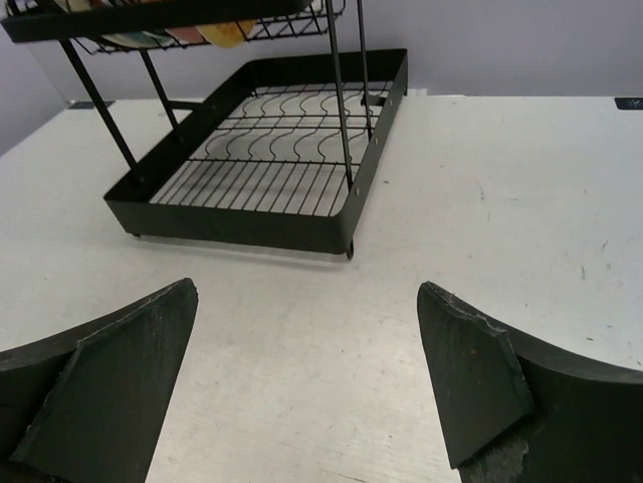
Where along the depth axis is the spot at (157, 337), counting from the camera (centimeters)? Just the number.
11.5
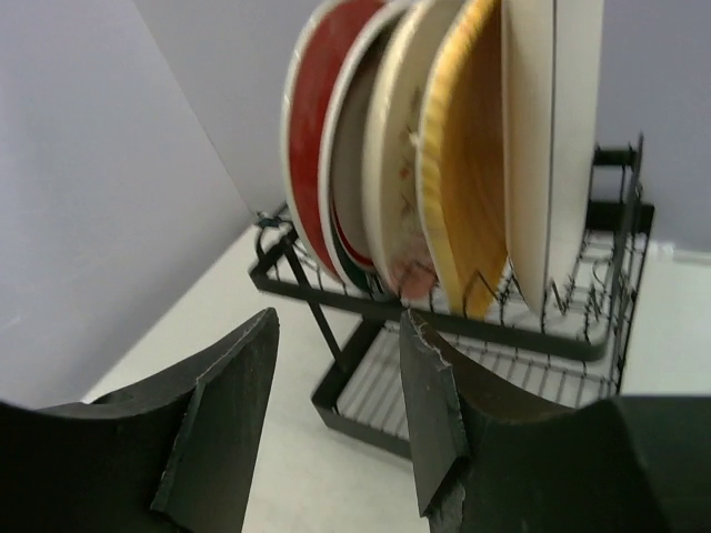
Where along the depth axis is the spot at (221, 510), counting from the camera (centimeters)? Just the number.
9.0
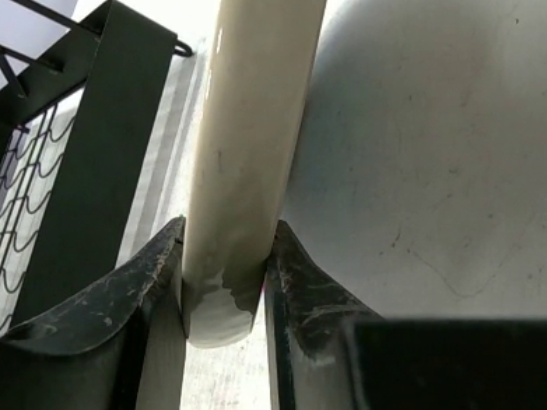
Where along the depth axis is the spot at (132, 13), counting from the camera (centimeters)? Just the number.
34.4
